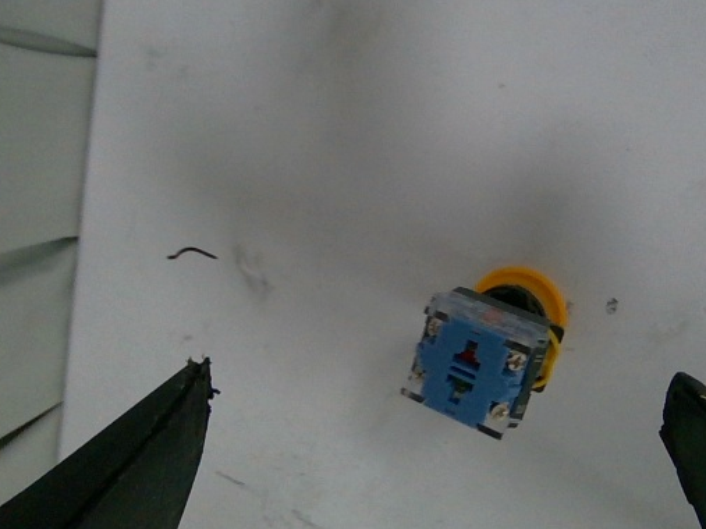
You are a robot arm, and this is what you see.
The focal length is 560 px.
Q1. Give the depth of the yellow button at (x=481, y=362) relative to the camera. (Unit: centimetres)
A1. 15.5 centimetres

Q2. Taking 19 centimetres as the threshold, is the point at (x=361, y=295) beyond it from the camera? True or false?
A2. True

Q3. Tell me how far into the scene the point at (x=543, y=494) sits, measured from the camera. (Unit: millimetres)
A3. 230 millimetres

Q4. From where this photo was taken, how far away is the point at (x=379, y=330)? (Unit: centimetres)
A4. 25.6 centimetres

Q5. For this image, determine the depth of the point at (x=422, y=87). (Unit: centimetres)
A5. 22.8 centimetres

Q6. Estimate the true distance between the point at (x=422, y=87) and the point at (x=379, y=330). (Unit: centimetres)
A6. 10.9 centimetres

